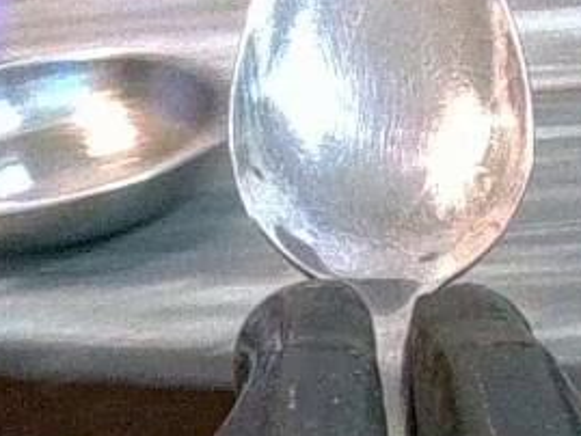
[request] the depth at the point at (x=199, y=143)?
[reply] Around 0.317m
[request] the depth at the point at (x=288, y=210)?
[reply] Around 0.120m
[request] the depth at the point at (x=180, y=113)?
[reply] Around 0.373m
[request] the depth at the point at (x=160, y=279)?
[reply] Around 0.298m
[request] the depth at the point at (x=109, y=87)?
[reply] Around 0.394m
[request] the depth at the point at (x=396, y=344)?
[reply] Around 0.100m
